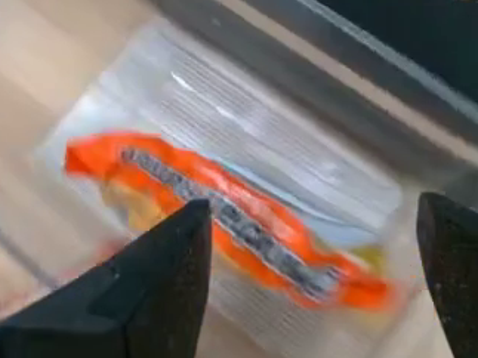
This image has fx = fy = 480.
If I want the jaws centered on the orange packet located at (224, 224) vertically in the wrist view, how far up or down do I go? Moving 3.3 inches down aligns it.
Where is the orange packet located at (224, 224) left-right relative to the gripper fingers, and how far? Around 1.3 inches to the left.
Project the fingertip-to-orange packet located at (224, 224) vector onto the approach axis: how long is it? Something like 5.7 inches.
